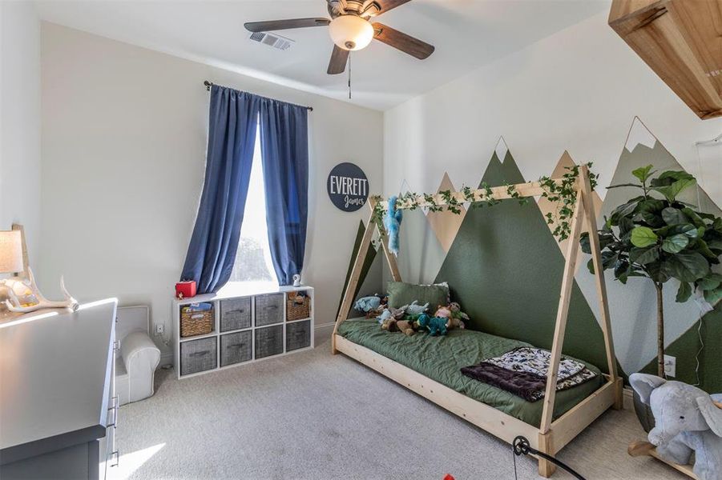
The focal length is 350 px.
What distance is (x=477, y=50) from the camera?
3.10 meters

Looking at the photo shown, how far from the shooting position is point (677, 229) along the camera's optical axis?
1951 mm

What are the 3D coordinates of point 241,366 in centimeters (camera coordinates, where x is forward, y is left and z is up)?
(329, 113, -120)

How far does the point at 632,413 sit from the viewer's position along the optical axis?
96.0 inches

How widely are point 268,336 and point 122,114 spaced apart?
94.2 inches

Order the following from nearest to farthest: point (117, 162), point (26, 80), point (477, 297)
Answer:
point (26, 80), point (117, 162), point (477, 297)

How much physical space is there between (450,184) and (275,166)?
191 centimetres

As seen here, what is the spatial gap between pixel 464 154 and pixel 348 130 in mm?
1494

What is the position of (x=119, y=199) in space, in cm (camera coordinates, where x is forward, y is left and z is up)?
(300, 208, 35)

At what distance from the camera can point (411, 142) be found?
14.0 feet

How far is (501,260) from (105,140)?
3663 mm

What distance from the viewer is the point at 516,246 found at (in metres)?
3.20

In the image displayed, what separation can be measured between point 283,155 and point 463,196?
2015mm

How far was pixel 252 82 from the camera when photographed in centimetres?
362

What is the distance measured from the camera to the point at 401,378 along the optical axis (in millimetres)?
2801

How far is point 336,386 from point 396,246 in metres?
1.49

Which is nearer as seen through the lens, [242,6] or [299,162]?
[242,6]

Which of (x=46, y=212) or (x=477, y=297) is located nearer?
(x=46, y=212)

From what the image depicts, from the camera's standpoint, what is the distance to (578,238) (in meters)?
2.05

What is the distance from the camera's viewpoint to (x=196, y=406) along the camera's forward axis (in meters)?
2.56

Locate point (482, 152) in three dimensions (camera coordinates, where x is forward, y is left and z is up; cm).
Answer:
(348, -122, 88)

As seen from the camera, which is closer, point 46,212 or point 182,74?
point 46,212

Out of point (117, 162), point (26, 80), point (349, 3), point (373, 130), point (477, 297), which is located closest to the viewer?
point (349, 3)
